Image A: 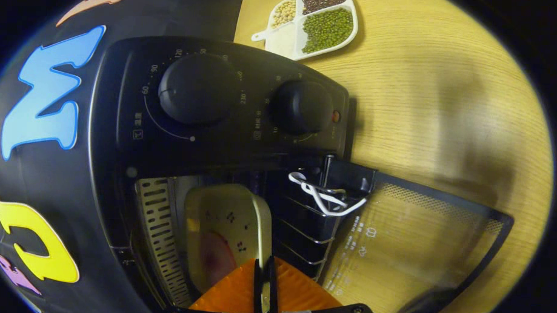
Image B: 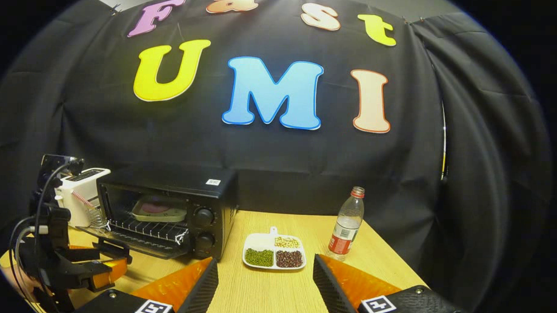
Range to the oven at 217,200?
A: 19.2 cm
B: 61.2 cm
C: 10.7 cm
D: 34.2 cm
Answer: D
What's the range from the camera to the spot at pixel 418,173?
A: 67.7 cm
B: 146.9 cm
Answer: A
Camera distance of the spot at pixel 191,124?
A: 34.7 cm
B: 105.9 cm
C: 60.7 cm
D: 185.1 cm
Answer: C
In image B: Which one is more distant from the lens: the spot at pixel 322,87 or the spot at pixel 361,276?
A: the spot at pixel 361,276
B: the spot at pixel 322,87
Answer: B
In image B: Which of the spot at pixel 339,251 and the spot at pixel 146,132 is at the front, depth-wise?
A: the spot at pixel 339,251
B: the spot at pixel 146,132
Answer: A
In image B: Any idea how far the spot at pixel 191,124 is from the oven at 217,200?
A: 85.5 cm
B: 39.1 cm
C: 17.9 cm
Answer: B
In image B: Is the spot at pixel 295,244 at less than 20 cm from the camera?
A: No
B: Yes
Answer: A
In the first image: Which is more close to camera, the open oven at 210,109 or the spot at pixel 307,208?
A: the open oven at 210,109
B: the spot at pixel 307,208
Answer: A
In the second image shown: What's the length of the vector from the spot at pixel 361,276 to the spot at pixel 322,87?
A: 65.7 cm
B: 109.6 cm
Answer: A
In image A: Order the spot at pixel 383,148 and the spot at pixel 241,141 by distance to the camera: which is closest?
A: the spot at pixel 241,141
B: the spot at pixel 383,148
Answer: A
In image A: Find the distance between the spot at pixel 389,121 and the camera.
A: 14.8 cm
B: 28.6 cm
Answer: A
